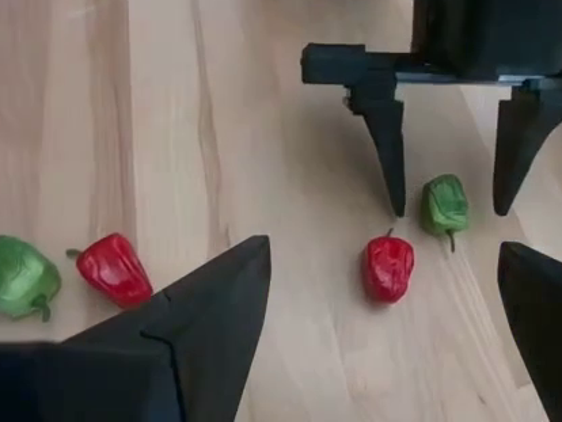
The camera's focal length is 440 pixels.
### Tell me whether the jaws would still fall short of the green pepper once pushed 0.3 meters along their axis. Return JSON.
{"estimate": false}

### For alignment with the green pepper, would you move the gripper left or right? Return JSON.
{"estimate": "right"}

